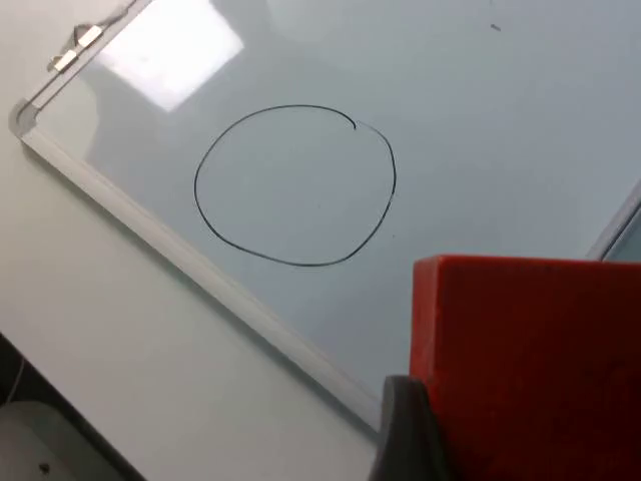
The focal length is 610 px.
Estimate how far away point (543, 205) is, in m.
0.386
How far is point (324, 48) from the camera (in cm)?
44.5
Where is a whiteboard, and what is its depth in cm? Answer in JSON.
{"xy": [298, 147], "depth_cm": 41.9}
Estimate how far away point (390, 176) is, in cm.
40.4
